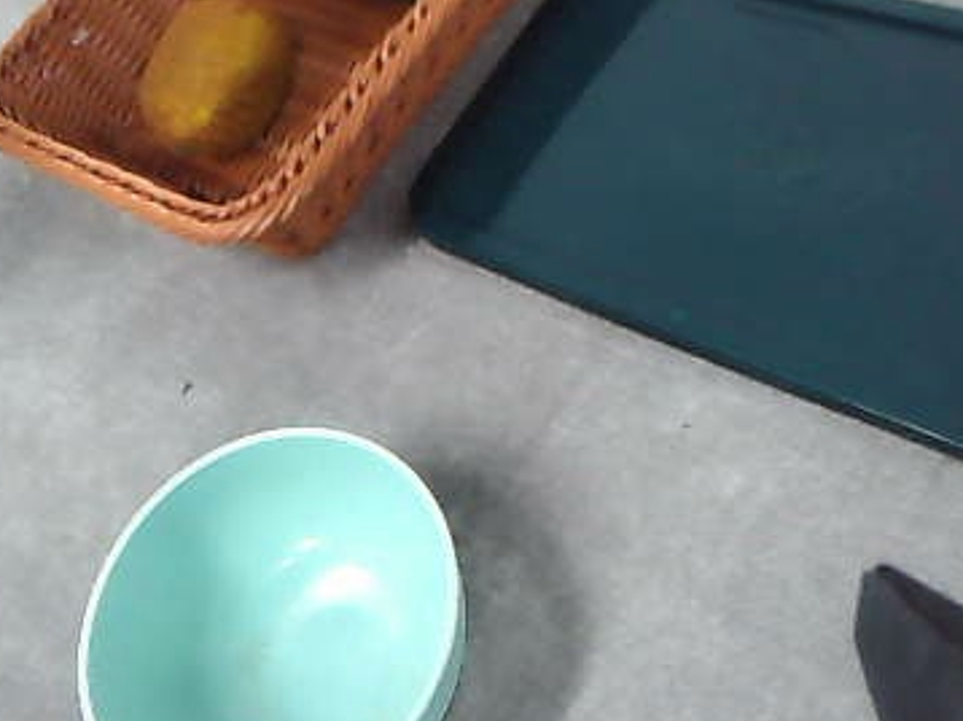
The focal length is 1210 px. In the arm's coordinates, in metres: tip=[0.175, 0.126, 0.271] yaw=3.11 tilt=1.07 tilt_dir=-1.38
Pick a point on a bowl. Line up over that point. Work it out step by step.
Bowl: at (275, 628)
Going straight down, the gripper lands: below the picture
Error right in the picture: about -0.141 m
Error up in the picture: about 0.114 m
Picture right, in the arm's axes = (cos(yaw), sin(yaw)) = (cos(3.11), sin(3.11)) = (-1.000, 0.032)
Picture up, in the arm's axes = (-sin(yaw), cos(yaw)) = (-0.032, -1.000)
Move = error right * picture right + error up * picture up = -0.141 * (-1.000, 0.032) + 0.114 * (-0.032, -1.000) = (0.137, -0.119) m
Target = tip + move = (0.175, 0.126) + (0.137, -0.119) = (0.312, 0.007) m
Distance to move = sqrt(0.137^2 + (-0.119)^2) = 0.181 m
Lined up already (within 0.02 m)? 0.181 >= 0.02, so no
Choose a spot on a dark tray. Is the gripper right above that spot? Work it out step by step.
Dark tray: at (848, 200)
Going straight down, the gripper lands: below the picture
Error right in the picture: about 0.070 m
Error up in the picture: about 0.239 m
Picture right, in the arm's axes = (cos(yaw), sin(yaw)) = (cos(3.11), sin(3.11)) = (-1.000, 0.032)
Picture up, in the arm's axes = (-sin(yaw), cos(yaw)) = (-0.032, -1.000)
Move = error right * picture right + error up * picture up = 0.070 * (-1.000, 0.032) + 0.239 * (-0.032, -1.000) = (-0.078, -0.237) m
Target = tip + move = (0.175, 0.126) + (-0.078, -0.237) = (0.097, -0.111) m
Distance to move = sqrt((-0.078)^2 + (-0.237)^2) = 0.250 m
Lined up (within 0.02 m)? 0.250 >= 0.02, so no
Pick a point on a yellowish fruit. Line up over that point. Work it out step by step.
Yellowish fruit: at (216, 76)
Going straight down, the gripper lands: below the picture
Error right in the picture: about -0.153 m
Error up in the picture: about 0.326 m
Picture right, in the arm's axes = (cos(yaw), sin(yaw)) = (cos(3.11), sin(3.11)) = (-1.000, 0.032)
Picture up, in the arm's axes = (-sin(yaw), cos(yaw)) = (-0.032, -1.000)
Move = error right * picture right + error up * picture up = -0.153 * (-1.000, 0.032) + 0.326 * (-0.032, -1.000) = (0.143, -0.331) m
Target = tip + move = (0.175, 0.126) + (0.143, -0.331) = (0.318, -0.205) m
Distance to move = sqrt(0.143^2 + (-0.331)^2) = 0.361 m
Lined up already (within 0.02 m)? 0.361 >= 0.02, so no
